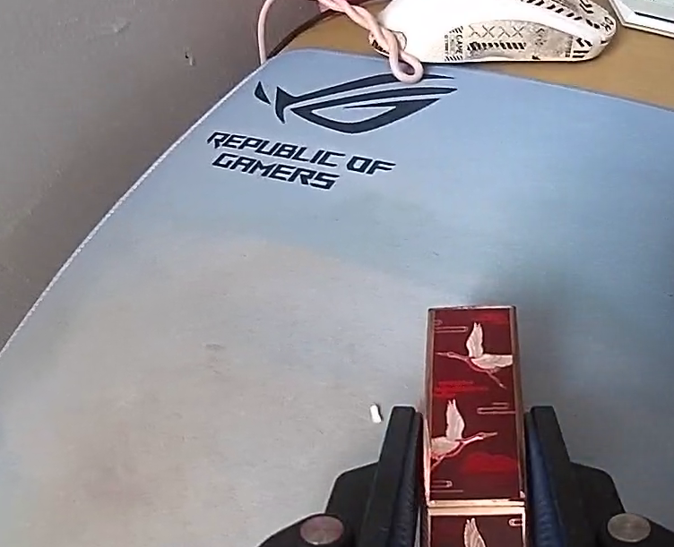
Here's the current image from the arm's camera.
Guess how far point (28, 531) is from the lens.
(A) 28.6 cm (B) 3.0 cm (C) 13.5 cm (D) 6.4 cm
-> (C) 13.5 cm
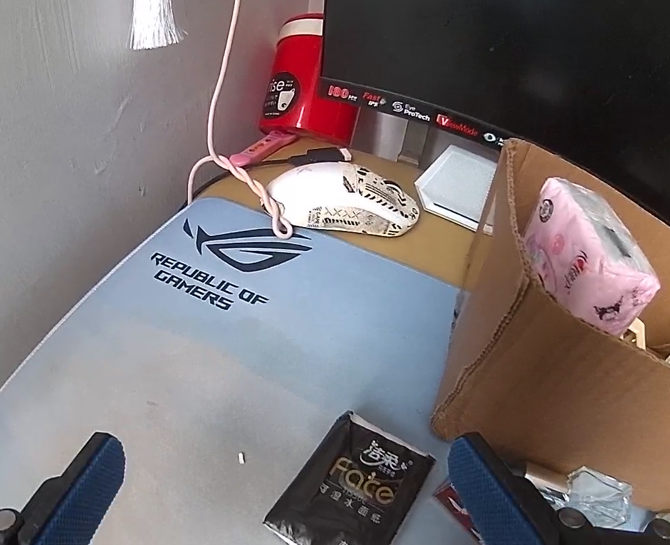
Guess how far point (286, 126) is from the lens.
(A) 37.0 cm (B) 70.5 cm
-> (A) 37.0 cm
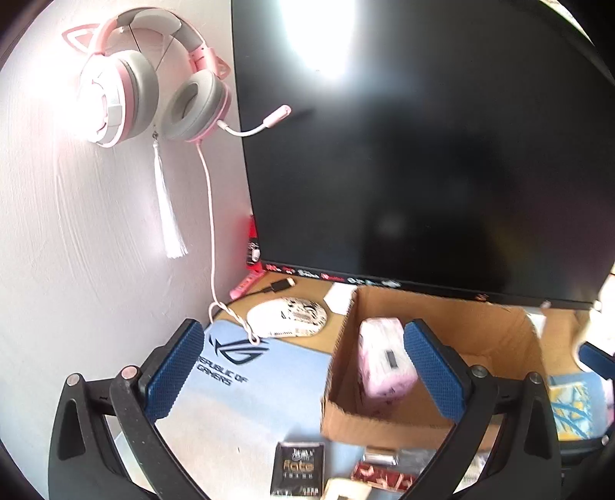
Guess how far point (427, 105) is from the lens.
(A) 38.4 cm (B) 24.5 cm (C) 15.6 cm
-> (C) 15.6 cm
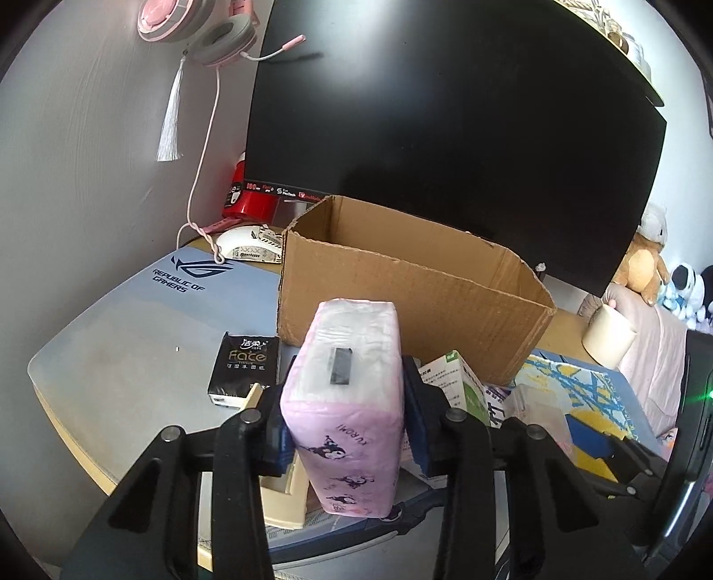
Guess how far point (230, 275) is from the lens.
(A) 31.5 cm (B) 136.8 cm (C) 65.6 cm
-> (A) 31.5 cm
